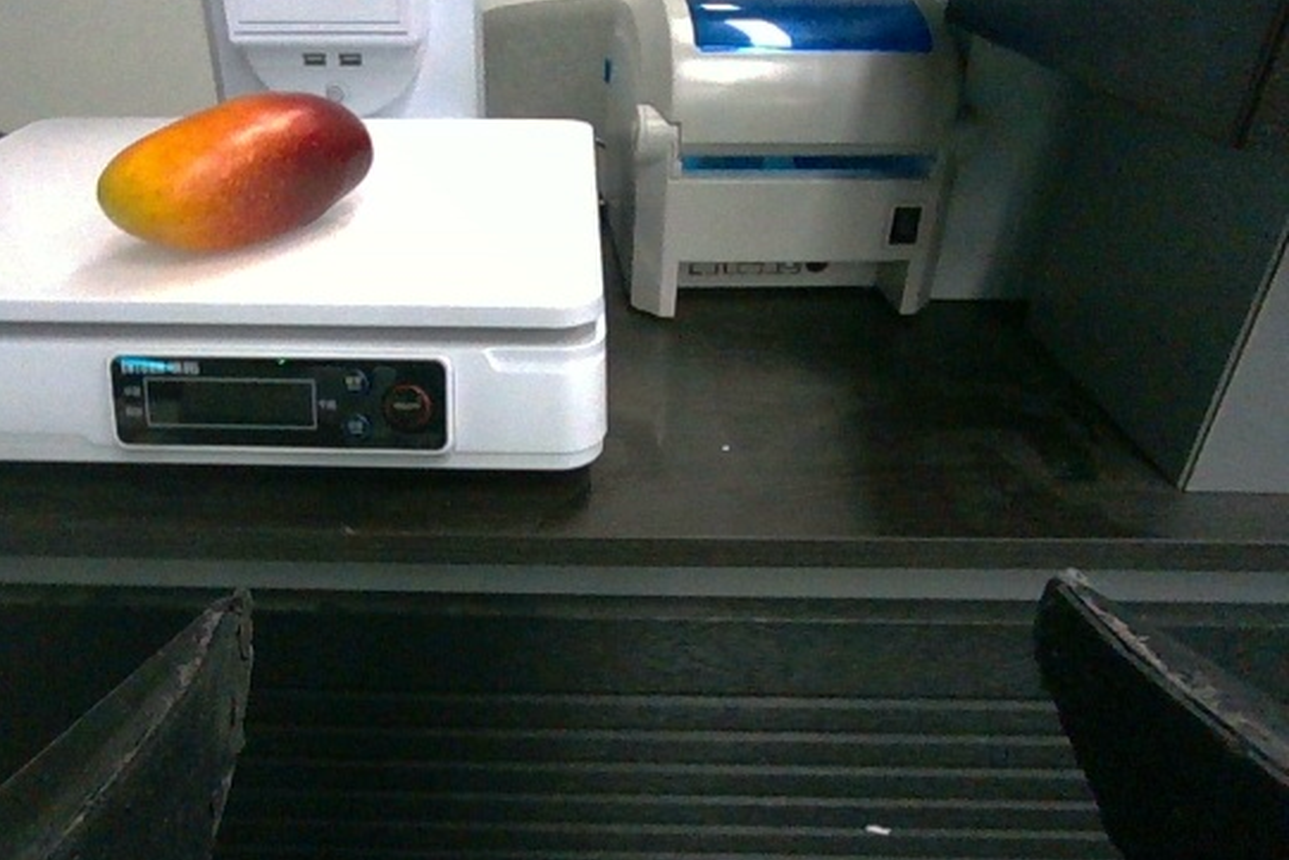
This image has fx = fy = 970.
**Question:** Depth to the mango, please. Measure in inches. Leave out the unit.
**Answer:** 14.8

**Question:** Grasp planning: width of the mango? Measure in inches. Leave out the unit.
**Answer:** 2.2

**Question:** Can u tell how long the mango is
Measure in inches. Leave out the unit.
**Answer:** 4.4

